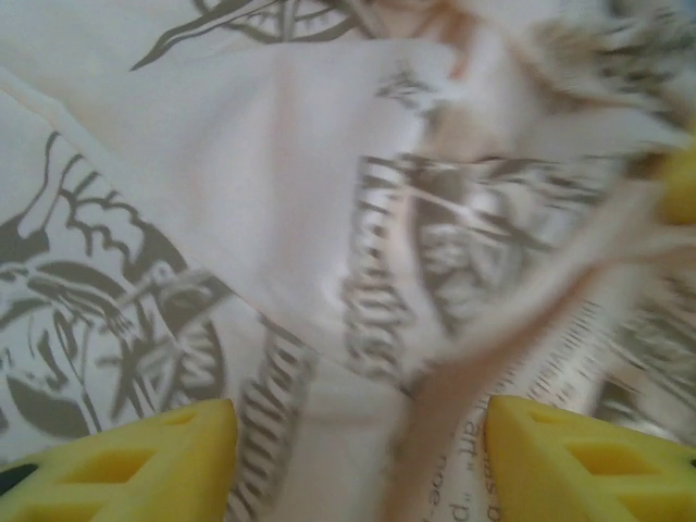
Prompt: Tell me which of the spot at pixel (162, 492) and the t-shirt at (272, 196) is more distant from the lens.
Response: the t-shirt at (272, 196)

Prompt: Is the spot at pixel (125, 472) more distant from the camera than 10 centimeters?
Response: nope

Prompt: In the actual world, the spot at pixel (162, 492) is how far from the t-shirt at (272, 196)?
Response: 7.2 centimeters

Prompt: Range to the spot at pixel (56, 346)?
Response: 10.7 centimeters

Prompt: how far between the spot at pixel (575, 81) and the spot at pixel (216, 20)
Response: 11.2 centimeters

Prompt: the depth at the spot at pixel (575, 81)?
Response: 13.0 centimeters

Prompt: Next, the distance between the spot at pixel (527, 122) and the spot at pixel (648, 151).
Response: 3.3 centimeters

